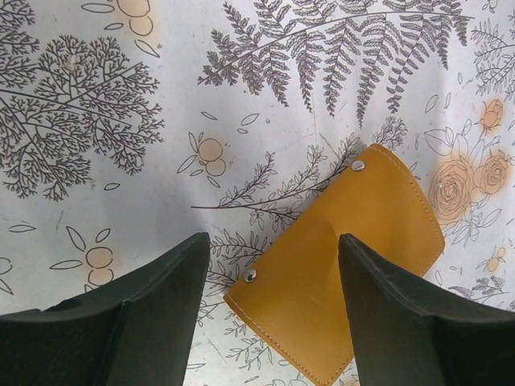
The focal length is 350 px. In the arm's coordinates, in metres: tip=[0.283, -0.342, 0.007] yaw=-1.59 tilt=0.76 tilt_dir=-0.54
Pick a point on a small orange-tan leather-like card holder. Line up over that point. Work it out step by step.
Small orange-tan leather-like card holder: at (372, 205)
Going straight down, the gripper lands at: (260, 230)
Error right in the picture ≈ 0.049 m
Error up in the picture ≈ 0.012 m
Picture right, in the arm's axes = (cos(yaw), sin(yaw)) = (cos(-1.59), sin(-1.59)) = (-0.019, -1.000)
Picture up, in the arm's axes = (-sin(yaw), cos(yaw)) = (1.000, -0.019)
Move = error right × picture right + error up × picture up = 0.049 × (-0.019, -1.000) + 0.012 × (1.000, -0.019) = (0.011, -0.049) m
New position = tip + move = (0.283, -0.342) + (0.011, -0.049) = (0.294, -0.391) m
Distance to move = √(0.011² + (-0.049)²) = 0.050 m
Already lined up (within 0.02 m)? 0.050 ≥ 0.02, so no
